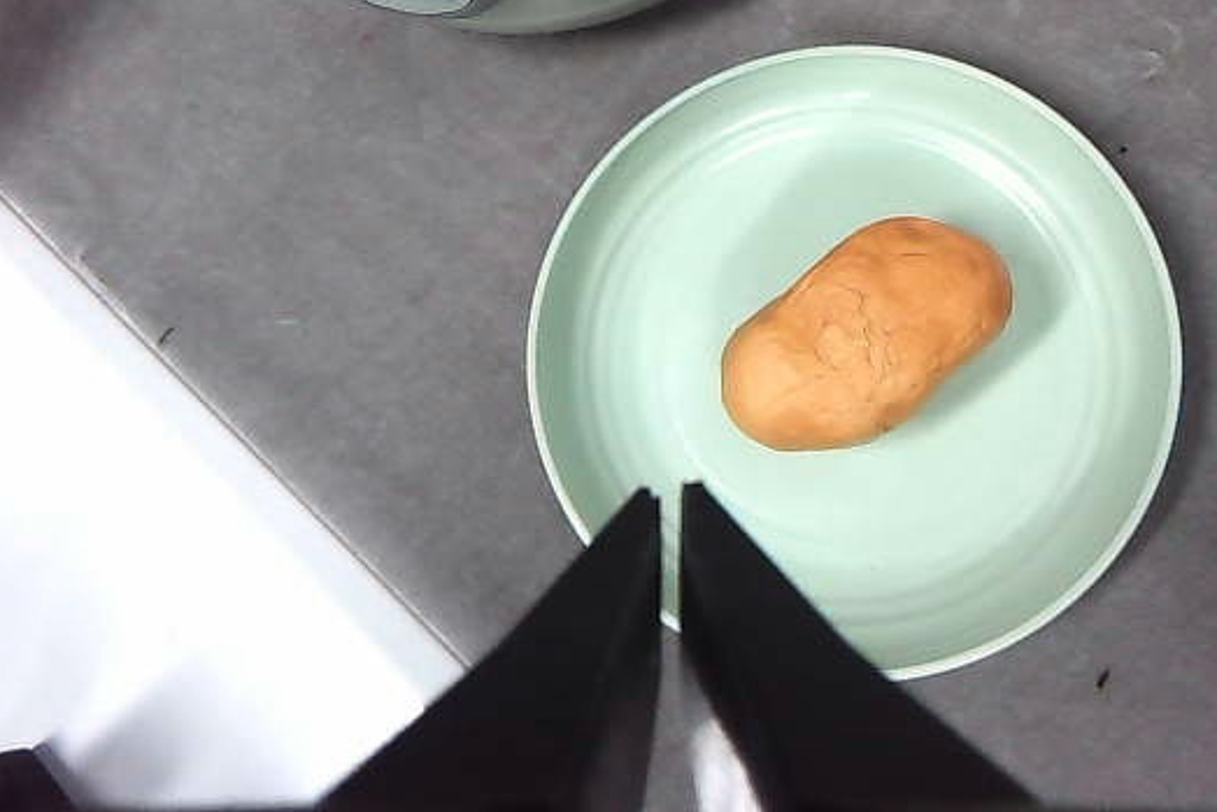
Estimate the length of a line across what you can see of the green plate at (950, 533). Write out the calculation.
Actual size ~ 19.7 cm
Edge pixels: (541, 277), (1170, 426)
Size in the image = sqrt((1170 - 541)**2 + (426 - 277)**2) = 646 px
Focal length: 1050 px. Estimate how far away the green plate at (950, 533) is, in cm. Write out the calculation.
Depth = focal length * actual size / size in the image = 1050 * 19.7 / 646 = 32.0 cm
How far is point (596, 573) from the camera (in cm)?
10.1
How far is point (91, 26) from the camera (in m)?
0.460
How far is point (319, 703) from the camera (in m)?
0.357
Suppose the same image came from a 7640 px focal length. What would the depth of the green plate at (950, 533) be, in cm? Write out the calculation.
Depth = focal length * actual size / size in the image = 7640 * 19.7 / 646 = 233.0 cm
